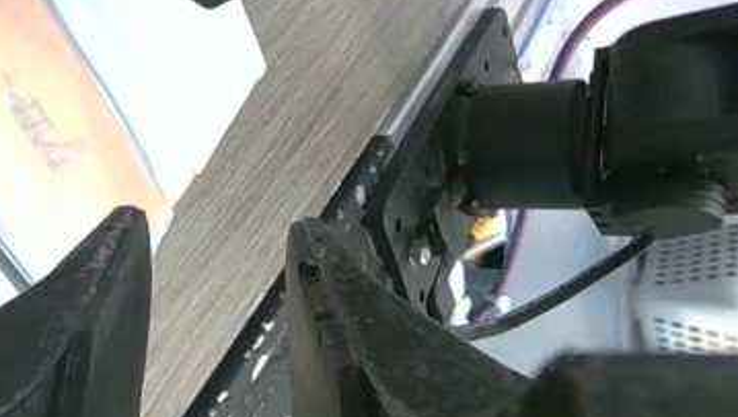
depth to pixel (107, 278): 106 mm.
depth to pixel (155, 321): 264 mm.
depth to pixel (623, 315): 796 mm.
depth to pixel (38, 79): 201 mm.
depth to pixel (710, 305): 768 mm.
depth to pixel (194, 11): 261 mm.
